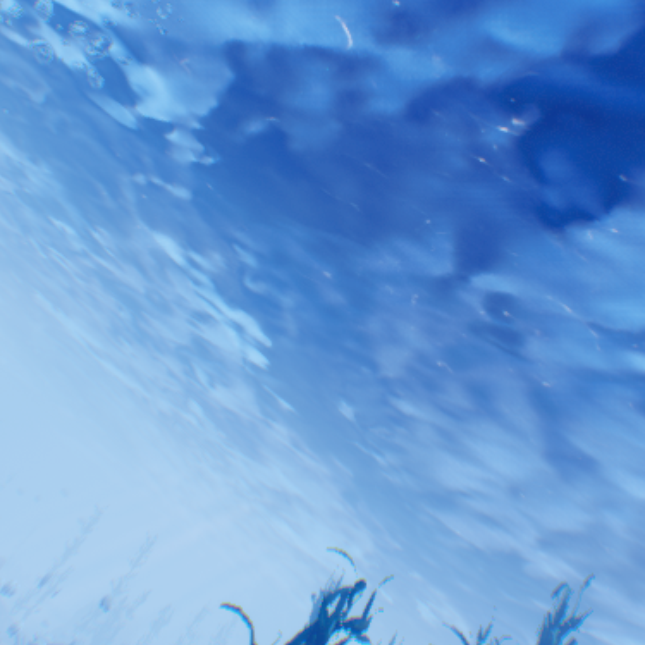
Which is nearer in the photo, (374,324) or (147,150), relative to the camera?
(374,324)

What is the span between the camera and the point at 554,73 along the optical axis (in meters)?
6.26

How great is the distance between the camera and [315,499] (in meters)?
27.8

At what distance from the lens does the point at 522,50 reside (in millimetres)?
6305

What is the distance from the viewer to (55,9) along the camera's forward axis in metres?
12.2

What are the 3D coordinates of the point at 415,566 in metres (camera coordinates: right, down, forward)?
(4.16, 10.22, 25.33)

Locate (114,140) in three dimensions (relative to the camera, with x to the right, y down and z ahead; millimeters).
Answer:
(-5536, -4968, 14893)

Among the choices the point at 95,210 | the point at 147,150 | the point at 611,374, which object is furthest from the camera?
the point at 95,210

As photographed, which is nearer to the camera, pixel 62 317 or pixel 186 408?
pixel 186 408

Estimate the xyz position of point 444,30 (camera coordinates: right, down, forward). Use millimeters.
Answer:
(1640, -3933, 6755)

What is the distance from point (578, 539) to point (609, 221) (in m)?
10.3

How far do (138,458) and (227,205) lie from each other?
157 feet

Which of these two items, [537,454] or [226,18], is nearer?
[226,18]

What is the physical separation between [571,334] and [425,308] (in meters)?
3.11

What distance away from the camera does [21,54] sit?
14.7m

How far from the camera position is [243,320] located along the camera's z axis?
713 inches

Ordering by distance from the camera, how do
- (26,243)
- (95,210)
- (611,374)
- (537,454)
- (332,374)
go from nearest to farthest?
(611,374) < (537,454) < (332,374) < (95,210) < (26,243)

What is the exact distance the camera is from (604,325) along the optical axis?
879 centimetres

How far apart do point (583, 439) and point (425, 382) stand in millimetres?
3825

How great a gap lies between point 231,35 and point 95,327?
2458cm

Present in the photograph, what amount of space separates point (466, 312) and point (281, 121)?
17.0 ft

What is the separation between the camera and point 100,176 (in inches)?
673

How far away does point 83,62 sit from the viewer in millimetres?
13087
